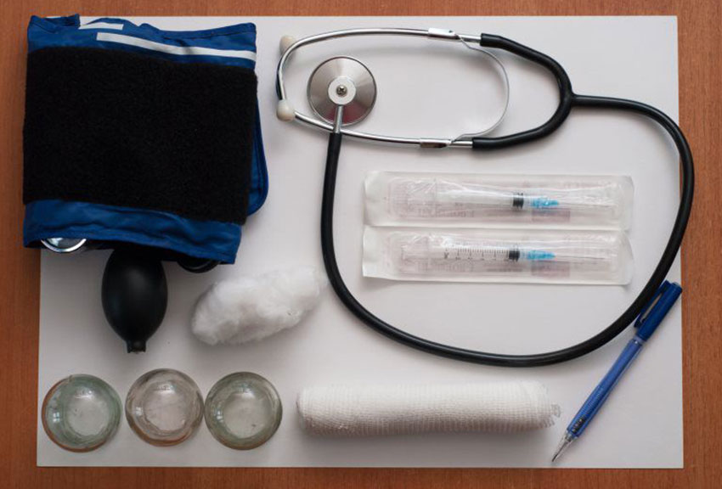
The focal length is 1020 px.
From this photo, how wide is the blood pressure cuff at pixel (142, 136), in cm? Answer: roughly 14.2 centimeters
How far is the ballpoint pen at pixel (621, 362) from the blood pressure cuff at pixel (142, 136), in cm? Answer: roughly 34.0 centimeters
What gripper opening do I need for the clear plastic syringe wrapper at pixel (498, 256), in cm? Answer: roughly 3.2 centimeters
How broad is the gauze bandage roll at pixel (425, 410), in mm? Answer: roughly 28 millimeters
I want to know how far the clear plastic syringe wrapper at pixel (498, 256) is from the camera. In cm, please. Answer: roughly 67.3 centimeters
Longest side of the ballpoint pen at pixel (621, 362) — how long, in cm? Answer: roughly 14.1 centimeters
